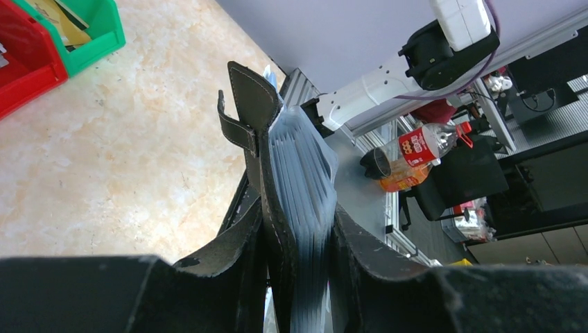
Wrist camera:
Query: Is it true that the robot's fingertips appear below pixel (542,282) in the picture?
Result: No.
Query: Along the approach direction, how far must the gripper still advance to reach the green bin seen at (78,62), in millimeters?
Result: 297
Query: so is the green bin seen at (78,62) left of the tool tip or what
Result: Yes.
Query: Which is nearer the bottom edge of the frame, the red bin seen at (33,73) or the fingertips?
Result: The fingertips.
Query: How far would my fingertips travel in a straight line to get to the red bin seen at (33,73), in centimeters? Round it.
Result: 41
